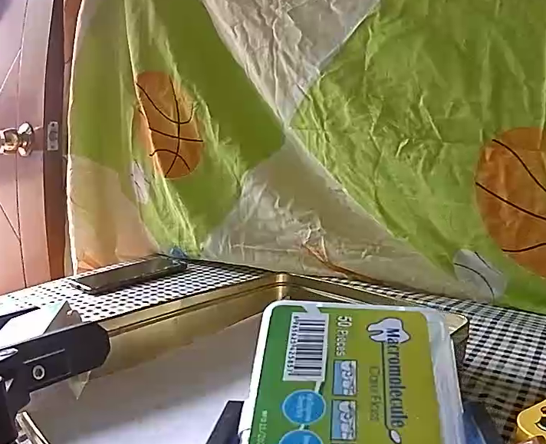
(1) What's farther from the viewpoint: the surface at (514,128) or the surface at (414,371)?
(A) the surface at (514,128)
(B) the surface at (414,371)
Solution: (A) the surface at (514,128)
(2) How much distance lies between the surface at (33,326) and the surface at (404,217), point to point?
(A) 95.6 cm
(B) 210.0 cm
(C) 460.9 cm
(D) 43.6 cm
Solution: (D) 43.6 cm
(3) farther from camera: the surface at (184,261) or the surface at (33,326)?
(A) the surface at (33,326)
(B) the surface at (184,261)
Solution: (B) the surface at (184,261)
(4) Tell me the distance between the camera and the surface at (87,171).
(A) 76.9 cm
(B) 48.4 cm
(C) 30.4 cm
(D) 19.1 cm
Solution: (A) 76.9 cm
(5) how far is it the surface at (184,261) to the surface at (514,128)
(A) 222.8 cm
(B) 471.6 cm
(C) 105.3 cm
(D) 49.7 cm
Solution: (D) 49.7 cm
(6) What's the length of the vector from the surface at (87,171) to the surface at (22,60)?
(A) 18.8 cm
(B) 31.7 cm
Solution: (B) 31.7 cm
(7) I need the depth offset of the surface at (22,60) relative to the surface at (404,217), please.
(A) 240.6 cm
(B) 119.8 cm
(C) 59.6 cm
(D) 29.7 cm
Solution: (D) 29.7 cm
